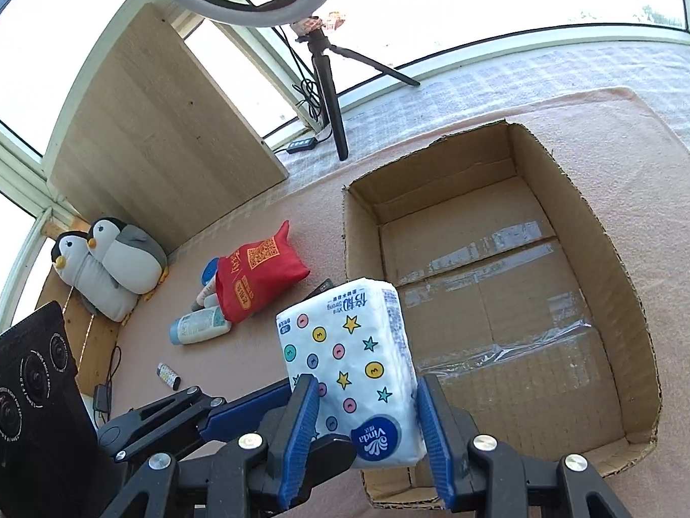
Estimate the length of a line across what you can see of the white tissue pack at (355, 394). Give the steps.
Actual span ≈ 7.0 cm
Edges: (332, 288), (371, 468)
Span in pixels = sqrt((371 - 332)^2 + (468 - 288)^2) = 184 px
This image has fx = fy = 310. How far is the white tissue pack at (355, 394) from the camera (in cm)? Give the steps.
Depth = focal length * actual span / span in pixels = 310 * 7.0 / 184 = 11.8 cm
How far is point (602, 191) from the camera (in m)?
0.208
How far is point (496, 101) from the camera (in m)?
0.322
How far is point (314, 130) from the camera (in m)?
0.510
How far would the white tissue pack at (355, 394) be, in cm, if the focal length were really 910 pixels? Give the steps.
Depth = focal length * actual span / span in pixels = 910 * 7.0 / 184 = 34.6 cm
